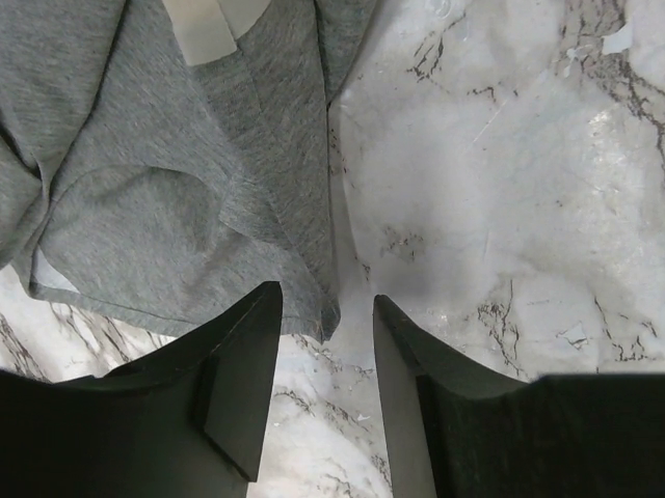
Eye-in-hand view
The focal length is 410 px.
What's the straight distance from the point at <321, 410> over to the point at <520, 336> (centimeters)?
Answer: 9.5 cm.
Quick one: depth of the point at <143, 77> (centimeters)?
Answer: 15.0 cm.
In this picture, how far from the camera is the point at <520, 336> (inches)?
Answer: 5.9 in.
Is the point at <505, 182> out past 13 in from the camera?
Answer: No.
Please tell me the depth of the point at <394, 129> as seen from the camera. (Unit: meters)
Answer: 0.135 m.
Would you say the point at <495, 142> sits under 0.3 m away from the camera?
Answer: Yes.
